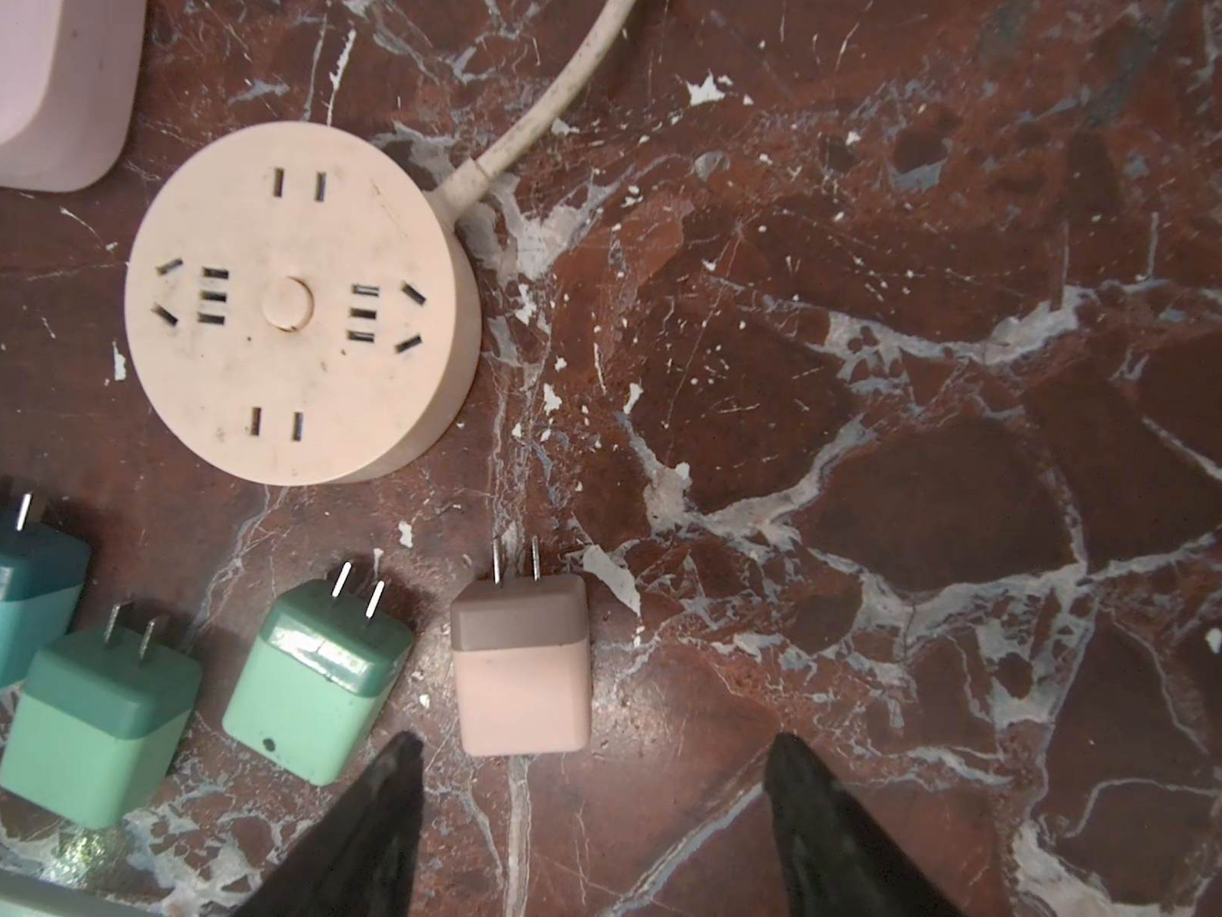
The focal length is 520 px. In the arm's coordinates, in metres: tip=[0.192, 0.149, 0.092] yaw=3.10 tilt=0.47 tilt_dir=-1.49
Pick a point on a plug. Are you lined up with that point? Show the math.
Plug: at (518, 622)
Spot straight below the gripper: (599, 615)
Error right in the picture ~ -0.024 m
Error up in the picture ~ 0.005 m
Picture right, in the arm's axes = (cos(yaw), sin(yaw)) = (cos(3.10), sin(3.10)) = (-0.999, 0.042)
Picture up, in the arm's axes = (-sin(yaw), cos(yaw)) = (-0.042, -0.999)
Move = error right * picture right + error up * picture up = -0.024 * (-0.999, 0.042) + 0.005 * (-0.042, -0.999) = (0.024, -0.006) m
Goal = tip + move = (0.192, 0.149) + (0.024, -0.006) = (0.216, 0.143) m
Length of the move = sqrt(0.024**2 + (-0.006)**2) = 0.025 m
Lined up (within 0.02 m)? 0.025 >= 0.02, so no
